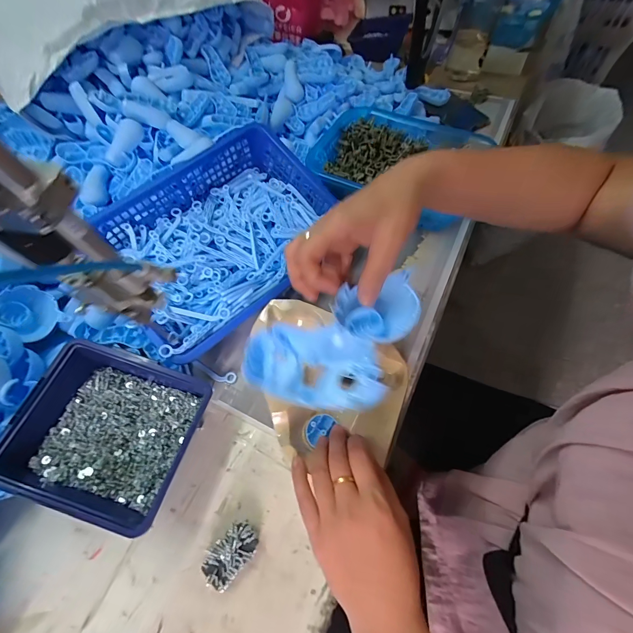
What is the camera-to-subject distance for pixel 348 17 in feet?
2.726

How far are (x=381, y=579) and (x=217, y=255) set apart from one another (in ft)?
1.227

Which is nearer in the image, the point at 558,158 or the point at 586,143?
the point at 558,158

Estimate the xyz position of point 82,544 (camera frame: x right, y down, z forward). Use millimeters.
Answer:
(-235, 229, 321)

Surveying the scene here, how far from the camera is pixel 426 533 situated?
42.0 cm

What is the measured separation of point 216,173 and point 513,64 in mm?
683

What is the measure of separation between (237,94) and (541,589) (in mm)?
742

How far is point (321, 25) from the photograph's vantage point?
2.650 ft

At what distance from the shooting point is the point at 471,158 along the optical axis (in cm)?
27.6

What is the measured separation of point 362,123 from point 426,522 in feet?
2.003

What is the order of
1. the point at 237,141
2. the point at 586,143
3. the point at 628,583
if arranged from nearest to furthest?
the point at 628,583, the point at 237,141, the point at 586,143

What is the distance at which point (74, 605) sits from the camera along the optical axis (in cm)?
30.1

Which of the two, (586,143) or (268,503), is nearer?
(268,503)

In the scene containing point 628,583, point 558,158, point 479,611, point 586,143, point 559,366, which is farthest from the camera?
point 559,366

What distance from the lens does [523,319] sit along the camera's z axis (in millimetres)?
1192

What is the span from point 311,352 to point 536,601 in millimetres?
238

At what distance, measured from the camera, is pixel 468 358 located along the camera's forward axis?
1.187 meters

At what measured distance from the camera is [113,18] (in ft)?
1.519

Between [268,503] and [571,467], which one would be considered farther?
[268,503]

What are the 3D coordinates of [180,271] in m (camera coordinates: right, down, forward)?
(-0.170, -0.056, 0.398)

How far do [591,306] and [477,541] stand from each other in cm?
116.9

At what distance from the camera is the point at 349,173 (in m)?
0.520

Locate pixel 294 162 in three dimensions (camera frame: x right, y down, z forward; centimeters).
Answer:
(-3.1, -21.5, 44.5)
